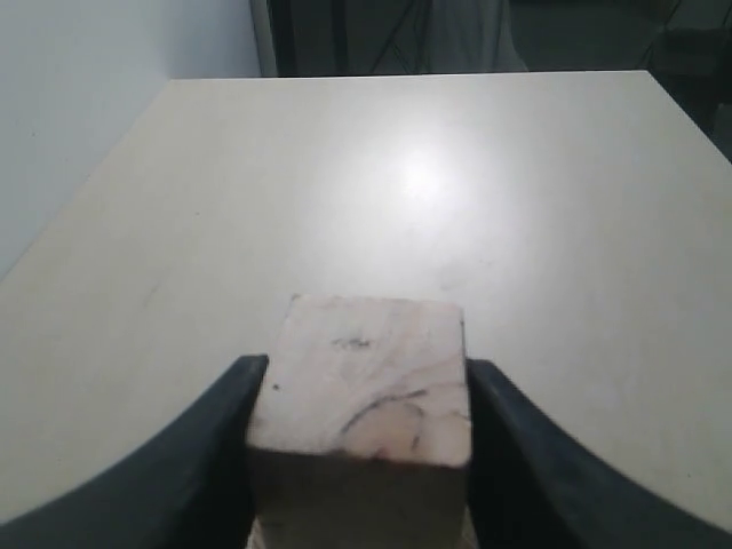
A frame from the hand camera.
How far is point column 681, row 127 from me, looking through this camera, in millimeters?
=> 673 millimeters from the camera.
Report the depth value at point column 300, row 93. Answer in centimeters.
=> I'd estimate 79.4 centimeters.
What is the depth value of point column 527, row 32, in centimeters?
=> I'd say 202.2 centimeters.
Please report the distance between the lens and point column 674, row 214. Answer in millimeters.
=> I'd estimate 537 millimeters.
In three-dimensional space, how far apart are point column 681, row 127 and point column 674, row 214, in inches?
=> Close to 7.6 inches.
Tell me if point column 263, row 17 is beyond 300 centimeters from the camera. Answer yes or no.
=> No.
